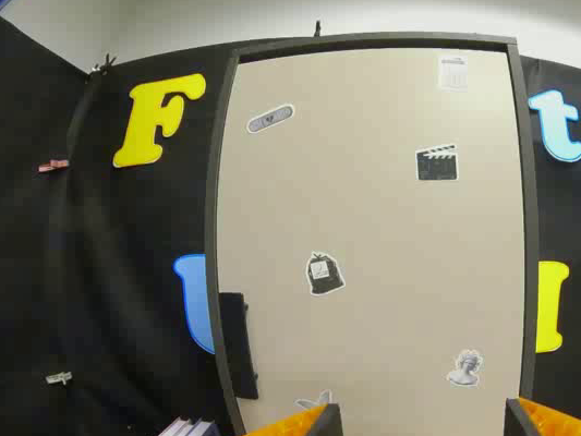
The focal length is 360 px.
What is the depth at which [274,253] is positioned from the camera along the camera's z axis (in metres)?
0.405

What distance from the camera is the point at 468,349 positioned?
319 millimetres

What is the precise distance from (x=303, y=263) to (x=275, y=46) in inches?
13.34

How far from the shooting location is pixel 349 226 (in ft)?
1.238

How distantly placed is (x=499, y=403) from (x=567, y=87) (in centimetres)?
109.9

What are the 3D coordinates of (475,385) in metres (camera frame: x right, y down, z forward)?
(0.190, 0.212, 0.311)

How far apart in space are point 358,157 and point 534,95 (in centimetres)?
84.9

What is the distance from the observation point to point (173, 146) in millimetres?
984

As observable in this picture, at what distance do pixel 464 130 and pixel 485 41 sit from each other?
0.153 m

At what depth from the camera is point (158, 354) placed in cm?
89.4

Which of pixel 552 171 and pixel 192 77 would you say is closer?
pixel 552 171

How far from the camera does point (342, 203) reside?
0.383m

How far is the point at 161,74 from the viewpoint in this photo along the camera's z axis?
1.047 m

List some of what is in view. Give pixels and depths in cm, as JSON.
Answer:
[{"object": "dark handle", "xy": [238, 344], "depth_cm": 41.5}, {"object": "tall beige shoe cabinet", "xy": [372, 285], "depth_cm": 36.2}]

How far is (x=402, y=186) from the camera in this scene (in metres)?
0.362

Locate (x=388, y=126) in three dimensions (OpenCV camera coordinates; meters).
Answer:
(0.102, -0.118, 0.376)

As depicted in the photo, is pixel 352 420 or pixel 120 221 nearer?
pixel 352 420

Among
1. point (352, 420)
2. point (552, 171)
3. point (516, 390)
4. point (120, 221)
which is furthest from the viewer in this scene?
point (120, 221)
